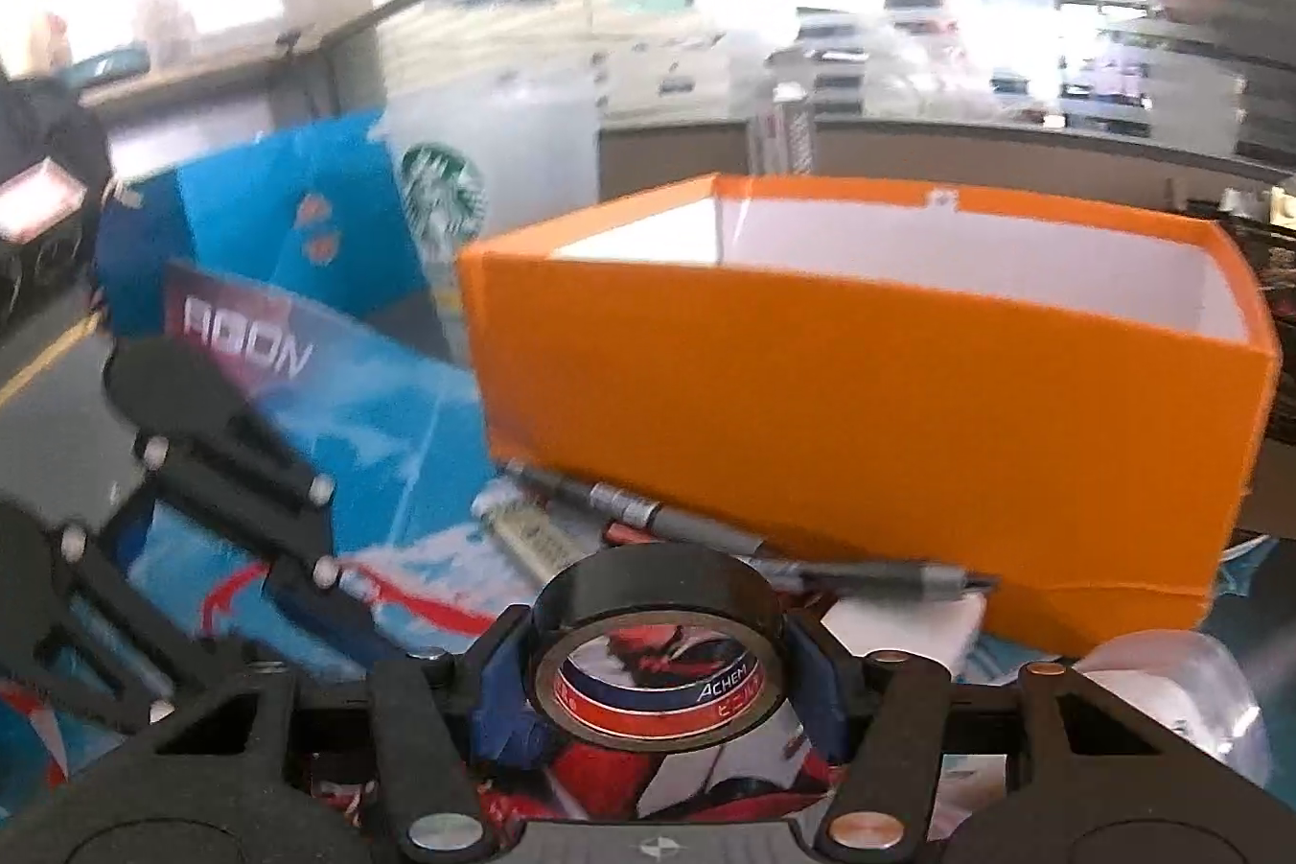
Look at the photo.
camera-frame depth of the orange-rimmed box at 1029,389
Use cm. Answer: It's about 15.7 centimeters away.
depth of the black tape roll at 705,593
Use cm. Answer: It's about 12.1 centimeters away.
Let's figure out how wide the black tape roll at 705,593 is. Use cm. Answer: Just about 4.5 centimeters.
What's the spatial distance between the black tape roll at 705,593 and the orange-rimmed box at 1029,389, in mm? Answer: I'd say 99 millimeters.
